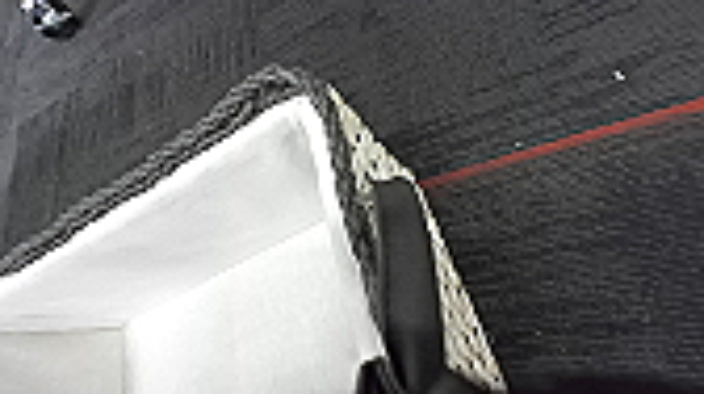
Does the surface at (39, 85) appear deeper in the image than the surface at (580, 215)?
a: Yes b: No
a
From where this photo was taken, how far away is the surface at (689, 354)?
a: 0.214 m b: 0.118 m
a
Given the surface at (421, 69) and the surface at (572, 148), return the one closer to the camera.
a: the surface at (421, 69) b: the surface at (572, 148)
b
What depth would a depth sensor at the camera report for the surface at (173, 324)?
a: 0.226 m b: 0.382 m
b
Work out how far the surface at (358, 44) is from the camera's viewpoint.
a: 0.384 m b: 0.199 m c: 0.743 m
a
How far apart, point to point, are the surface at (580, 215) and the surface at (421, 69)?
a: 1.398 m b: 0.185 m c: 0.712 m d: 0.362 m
b
